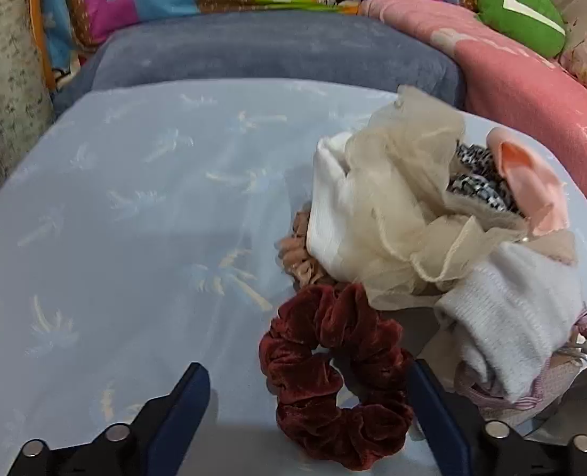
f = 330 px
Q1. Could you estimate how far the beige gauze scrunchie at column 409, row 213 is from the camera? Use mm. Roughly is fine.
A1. Somewhere near 141 millimeters.

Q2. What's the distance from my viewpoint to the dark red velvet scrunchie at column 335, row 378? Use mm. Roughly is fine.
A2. Looks like 128 millimeters.

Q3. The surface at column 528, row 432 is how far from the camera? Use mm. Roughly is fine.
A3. Roughly 123 millimeters.

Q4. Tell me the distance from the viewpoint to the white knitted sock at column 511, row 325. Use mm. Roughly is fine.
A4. 94 millimeters, roughly.

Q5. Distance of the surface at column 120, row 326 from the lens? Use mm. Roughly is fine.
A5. Approximately 156 millimeters.

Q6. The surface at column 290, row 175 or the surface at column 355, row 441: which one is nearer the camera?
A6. It's the surface at column 355, row 441.

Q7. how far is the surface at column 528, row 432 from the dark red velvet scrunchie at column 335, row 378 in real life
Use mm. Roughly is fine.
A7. Close to 123 millimeters.

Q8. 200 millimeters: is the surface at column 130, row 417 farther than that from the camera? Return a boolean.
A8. False

